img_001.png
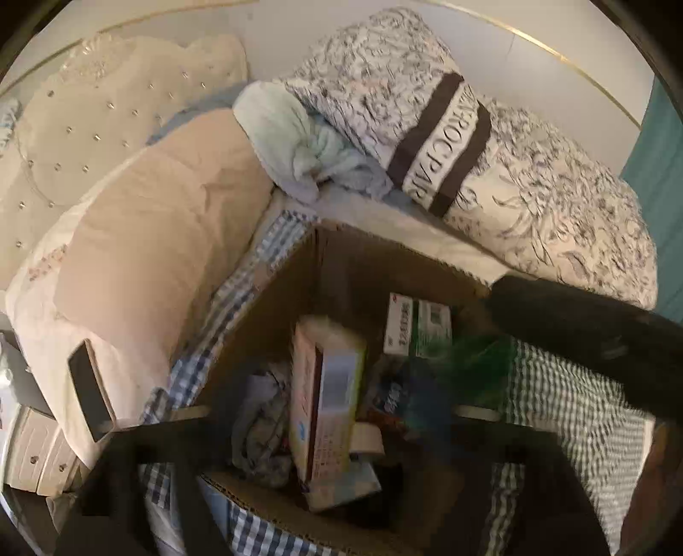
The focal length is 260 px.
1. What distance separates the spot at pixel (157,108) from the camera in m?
0.670 m
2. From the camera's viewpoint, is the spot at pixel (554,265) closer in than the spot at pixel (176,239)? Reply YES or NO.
NO
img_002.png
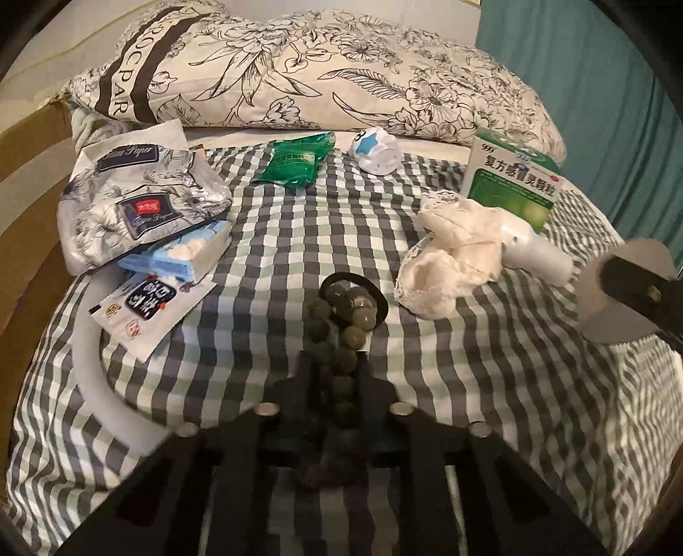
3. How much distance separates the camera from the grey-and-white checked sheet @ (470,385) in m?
0.116 m
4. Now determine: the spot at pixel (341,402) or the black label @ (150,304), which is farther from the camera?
the black label @ (150,304)
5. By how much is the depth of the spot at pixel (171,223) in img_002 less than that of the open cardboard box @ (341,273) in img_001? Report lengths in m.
0.197 m
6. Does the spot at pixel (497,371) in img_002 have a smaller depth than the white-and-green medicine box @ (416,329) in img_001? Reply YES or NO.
YES
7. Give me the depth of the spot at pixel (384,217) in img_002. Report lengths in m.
0.200 m
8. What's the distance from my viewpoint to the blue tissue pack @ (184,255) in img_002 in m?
0.130 m
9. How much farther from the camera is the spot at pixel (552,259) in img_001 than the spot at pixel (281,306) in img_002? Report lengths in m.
0.250 m
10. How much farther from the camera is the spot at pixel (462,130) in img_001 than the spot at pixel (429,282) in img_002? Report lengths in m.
0.211 m
